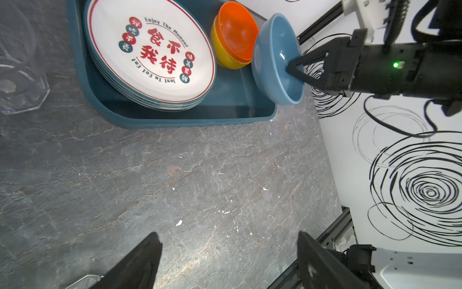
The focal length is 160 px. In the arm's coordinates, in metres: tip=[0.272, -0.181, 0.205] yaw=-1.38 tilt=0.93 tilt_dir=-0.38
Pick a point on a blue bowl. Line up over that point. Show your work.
Blue bowl: at (278, 85)
Where the gripper would land: (151, 213)
Gap right in the picture ≈ 0.100 m
Gap up in the picture ≈ 0.153 m
Picture right, in the arm's axes = (cos(yaw), sin(yaw)) = (cos(-1.38), sin(-1.38)) = (0.190, -0.982)
Picture up, in the arm's axes = (-sin(yaw), cos(yaw)) = (0.982, 0.190)
Move = gap right * picture right + gap up * picture up = 0.100 * (0.190, -0.982) + 0.153 * (0.982, 0.190) = (0.169, -0.069) m
Target = tip + move = (0.272, -0.181) + (0.169, -0.069) = (0.441, -0.250) m
Distance to move = sqrt(0.169^2 + (-0.069)^2) = 0.183 m
Lined up already (within 0.02 m)? 0.183 >= 0.02, so no
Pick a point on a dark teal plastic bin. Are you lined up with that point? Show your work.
Dark teal plastic bin: at (234, 102)
Where the gripper would land: (151, 213)
Gap right in the picture ≈ 0.161 m
Gap up in the picture ≈ 0.230 m
Picture right, in the arm's axes = (cos(yaw), sin(yaw)) = (cos(-1.38), sin(-1.38)) = (0.190, -0.982)
Picture up, in the arm's axes = (-sin(yaw), cos(yaw)) = (0.982, 0.190)
Move = gap right * picture right + gap up * picture up = 0.161 * (0.190, -0.982) + 0.230 * (0.982, 0.190) = (0.256, -0.114) m
Target = tip + move = (0.272, -0.181) + (0.256, -0.114) = (0.528, -0.295) m
Distance to move = sqrt(0.256^2 + (-0.114)^2) = 0.280 m
Lined up (within 0.02 m)? 0.280 >= 0.02, so no
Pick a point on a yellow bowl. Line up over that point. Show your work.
Yellow bowl: at (225, 59)
Where the gripper would land: (151, 213)
Gap right in the picture ≈ 0.102 m
Gap up in the picture ≈ 0.284 m
Picture right, in the arm's axes = (cos(yaw), sin(yaw)) = (cos(-1.38), sin(-1.38)) = (0.190, -0.982)
Picture up, in the arm's axes = (-sin(yaw), cos(yaw)) = (0.982, 0.190)
Move = gap right * picture right + gap up * picture up = 0.102 * (0.190, -0.982) + 0.284 * (0.982, 0.190) = (0.298, -0.046) m
Target = tip + move = (0.272, -0.181) + (0.298, -0.046) = (0.570, -0.227) m
Distance to move = sqrt(0.298^2 + (-0.046)^2) = 0.302 m
Lined up already (within 0.02 m)? 0.302 >= 0.02, so no
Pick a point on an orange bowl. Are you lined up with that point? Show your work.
Orange bowl: at (236, 27)
Where the gripper would land: (151, 213)
Gap right in the picture ≈ 0.118 m
Gap up in the picture ≈ 0.359 m
Picture right, in the arm's axes = (cos(yaw), sin(yaw)) = (cos(-1.38), sin(-1.38)) = (0.190, -0.982)
Picture up, in the arm's axes = (-sin(yaw), cos(yaw)) = (0.982, 0.190)
Move = gap right * picture right + gap up * picture up = 0.118 * (0.190, -0.982) + 0.359 * (0.982, 0.190) = (0.375, -0.048) m
Target = tip + move = (0.272, -0.181) + (0.375, -0.048) = (0.647, -0.229) m
Distance to move = sqrt(0.375^2 + (-0.048)^2) = 0.378 m
Lined up (within 0.02 m)? 0.378 >= 0.02, so no
